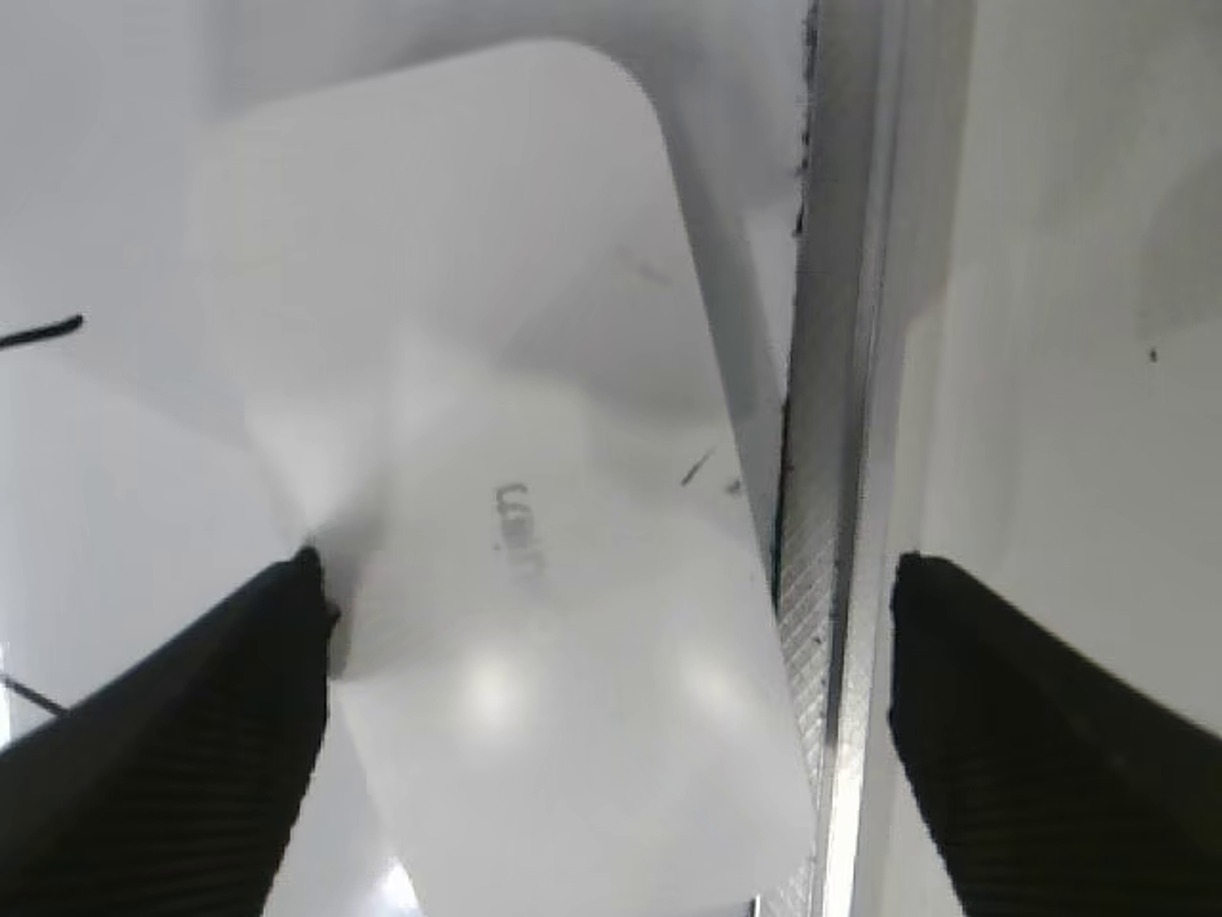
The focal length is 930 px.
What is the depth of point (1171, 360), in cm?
17.3
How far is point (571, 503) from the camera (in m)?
0.131
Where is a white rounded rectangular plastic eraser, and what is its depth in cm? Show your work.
Pixel: (447, 276)
Opposite edges: (321, 546), (733, 446)
Size in the image = √((733 - 321)² + (546 - 446)²) = 424 px
Actual size ≈ 5.9 cm
Distance from the camera = focal length × actual size / size in the image = 930 × 5.9 / 424 = 12.9 cm
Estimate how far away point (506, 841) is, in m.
0.140
